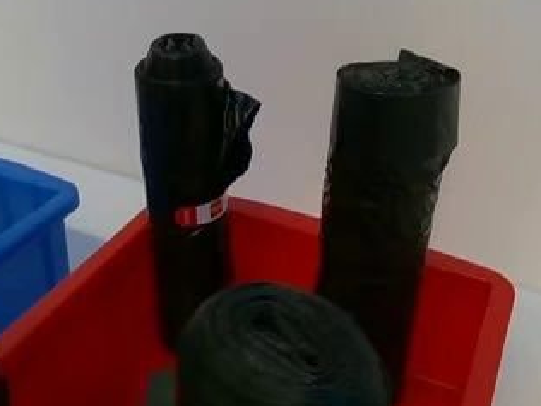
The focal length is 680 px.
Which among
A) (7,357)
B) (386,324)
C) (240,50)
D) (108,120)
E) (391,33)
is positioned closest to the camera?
(7,357)

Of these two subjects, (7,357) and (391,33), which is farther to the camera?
(391,33)

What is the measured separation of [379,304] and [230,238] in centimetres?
7.9

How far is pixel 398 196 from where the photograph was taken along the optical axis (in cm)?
25.9

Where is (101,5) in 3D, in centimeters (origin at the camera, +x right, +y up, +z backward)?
(-11.1, 13.0, -43.5)

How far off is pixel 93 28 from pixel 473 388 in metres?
0.331

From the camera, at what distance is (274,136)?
428 mm

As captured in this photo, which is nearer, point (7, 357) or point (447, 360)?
point (7, 357)

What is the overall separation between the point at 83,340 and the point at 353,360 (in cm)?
19.8

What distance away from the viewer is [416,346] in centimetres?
32.3

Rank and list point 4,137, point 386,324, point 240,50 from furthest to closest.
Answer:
1. point 4,137
2. point 240,50
3. point 386,324

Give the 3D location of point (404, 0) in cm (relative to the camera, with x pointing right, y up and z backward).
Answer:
(7.1, 10.7, -35.5)

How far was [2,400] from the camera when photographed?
0.605 ft

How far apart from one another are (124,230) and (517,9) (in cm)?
22.3

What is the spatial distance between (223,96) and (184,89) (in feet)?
0.058

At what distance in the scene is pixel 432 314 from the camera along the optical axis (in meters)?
0.314

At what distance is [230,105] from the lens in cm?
28.2

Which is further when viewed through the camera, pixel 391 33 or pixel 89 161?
pixel 89 161

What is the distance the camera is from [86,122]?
0.488m

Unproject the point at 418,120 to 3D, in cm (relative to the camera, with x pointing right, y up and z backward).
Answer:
(5.3, 3.0, -24.4)

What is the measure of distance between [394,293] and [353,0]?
0.170 metres

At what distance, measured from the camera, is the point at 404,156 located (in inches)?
9.84

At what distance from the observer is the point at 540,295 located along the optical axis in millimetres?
405
